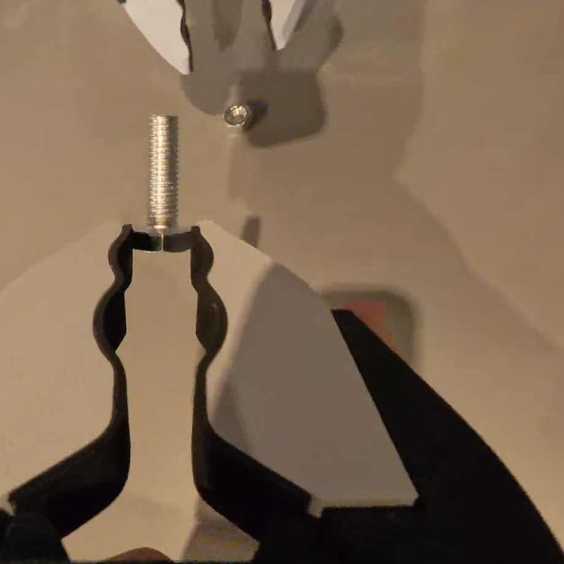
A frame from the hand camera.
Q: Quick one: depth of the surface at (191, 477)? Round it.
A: 24 cm
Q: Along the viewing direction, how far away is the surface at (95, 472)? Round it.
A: 7 cm
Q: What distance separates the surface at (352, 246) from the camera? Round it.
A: 28 cm
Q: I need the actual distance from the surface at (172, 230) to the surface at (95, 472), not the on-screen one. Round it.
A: 8 cm
